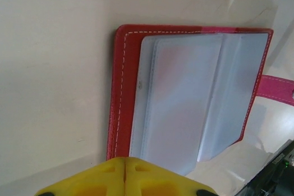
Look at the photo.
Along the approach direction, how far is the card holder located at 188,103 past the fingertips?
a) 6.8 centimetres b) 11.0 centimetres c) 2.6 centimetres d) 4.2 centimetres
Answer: d)
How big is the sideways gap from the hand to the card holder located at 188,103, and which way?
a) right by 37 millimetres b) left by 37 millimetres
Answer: a)
